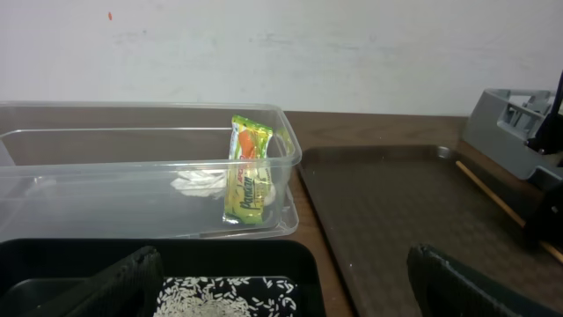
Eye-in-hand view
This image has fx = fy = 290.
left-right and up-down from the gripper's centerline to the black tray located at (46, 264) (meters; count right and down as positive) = (-0.202, +0.115)
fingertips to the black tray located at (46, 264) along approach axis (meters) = 0.106
